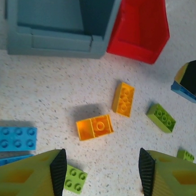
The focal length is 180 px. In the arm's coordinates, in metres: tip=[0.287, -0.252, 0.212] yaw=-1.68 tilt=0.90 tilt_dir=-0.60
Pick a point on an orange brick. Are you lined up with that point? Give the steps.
Orange brick: at (94, 127)
Spot straight below the gripper: (35, 151)
Error right in the image ≈ 0.079 m
Error up in the image ≈ 0.037 m
Image right, in the arm's axes = (cos(yaw), sin(yaw)) = (cos(-1.68), sin(-1.68)) = (-0.109, -0.994)
Image up, in the arm's axes = (-sin(yaw), cos(yaw)) = (0.994, -0.109)
Move = error right * image right + error up * image up = 0.079 * (-0.109, -0.994) + 0.037 * (0.994, -0.109) = (0.028, -0.083) m
New position = tip + move = (0.287, -0.252) + (0.028, -0.083) = (0.315, -0.335) m
Distance to move = sqrt(0.028^2 + (-0.083)^2) = 0.088 m
Lined up (within 0.02 m)? 0.088 >= 0.02, so no
